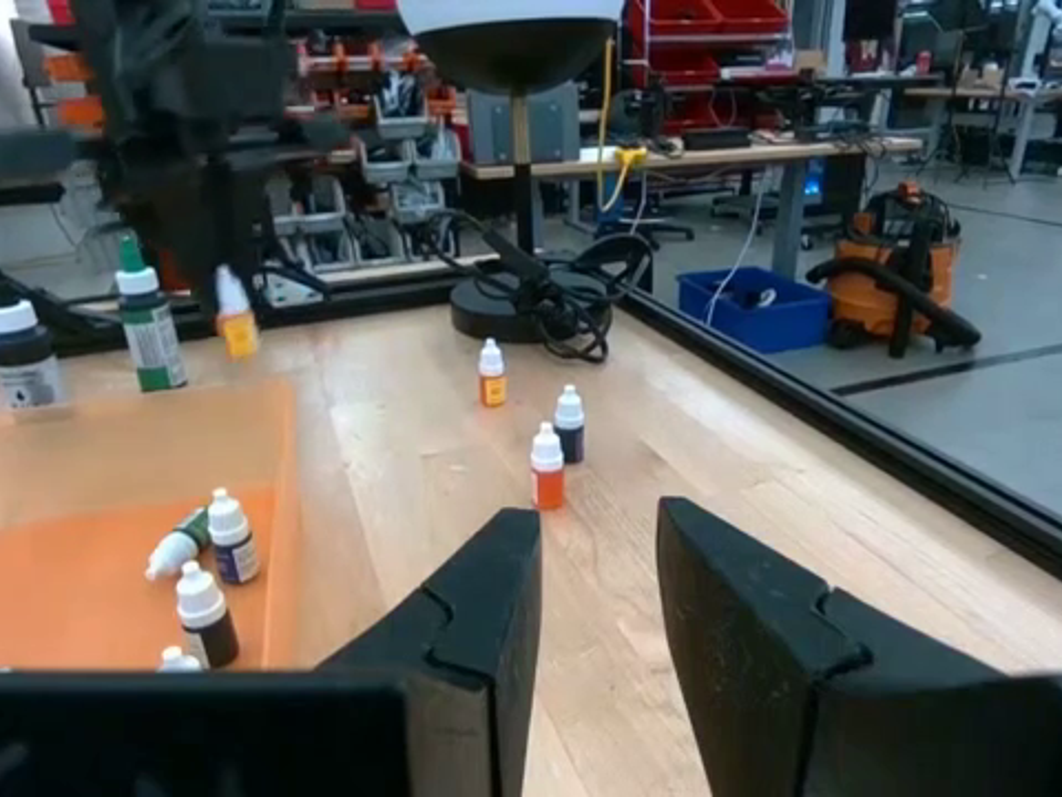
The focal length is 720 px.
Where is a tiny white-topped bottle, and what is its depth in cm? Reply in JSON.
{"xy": [240, 565], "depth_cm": 34.6}
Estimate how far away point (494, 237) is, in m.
0.633
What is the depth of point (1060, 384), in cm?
235.7
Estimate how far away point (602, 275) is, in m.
0.720
